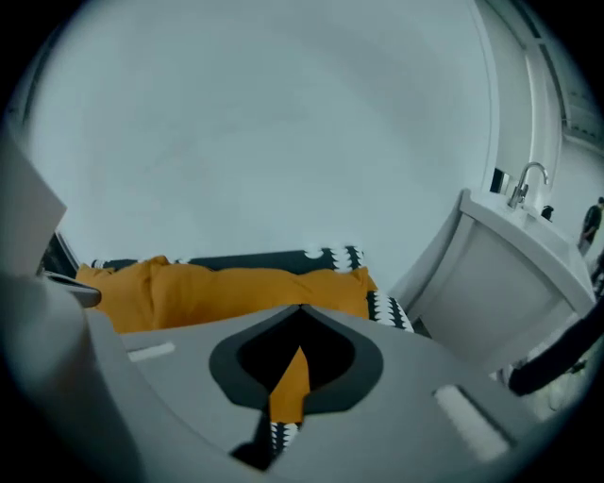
Which is farther out, pixel column 406, row 301 or pixel column 238, row 123?
[A] pixel column 238, row 123 [B] pixel column 406, row 301
[B]
Of pixel column 235, row 145 and pixel column 352, row 233, which is a longer way from the camera?
[A] pixel column 352, row 233 [B] pixel column 235, row 145
[A]
Depth-wise, pixel column 217, row 219 or pixel column 201, row 120: which comes first?
[A] pixel column 217, row 219 [B] pixel column 201, row 120
[B]
Find the depth of pixel column 217, row 142.
[A] 0.50 m [B] 0.23 m
[B]
